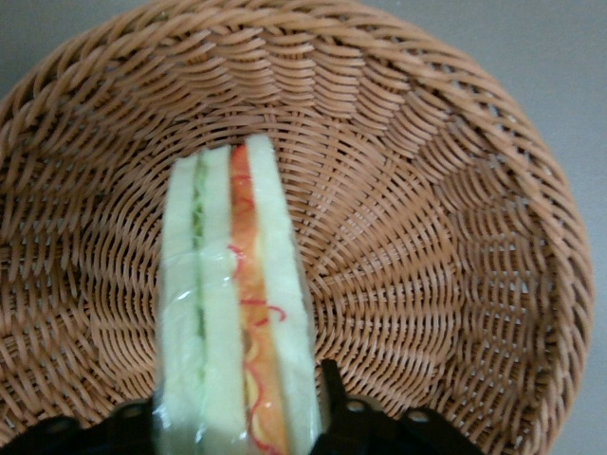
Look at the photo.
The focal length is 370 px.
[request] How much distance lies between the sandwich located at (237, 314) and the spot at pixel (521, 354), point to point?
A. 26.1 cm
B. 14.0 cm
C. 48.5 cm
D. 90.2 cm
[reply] B
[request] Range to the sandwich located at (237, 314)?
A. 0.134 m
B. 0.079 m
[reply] A
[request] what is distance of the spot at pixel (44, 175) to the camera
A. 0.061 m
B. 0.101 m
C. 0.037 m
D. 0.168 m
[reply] D
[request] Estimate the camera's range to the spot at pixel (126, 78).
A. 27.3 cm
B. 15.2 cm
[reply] B
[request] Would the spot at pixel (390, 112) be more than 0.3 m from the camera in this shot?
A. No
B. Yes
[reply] A
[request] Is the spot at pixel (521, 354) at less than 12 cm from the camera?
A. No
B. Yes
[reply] A
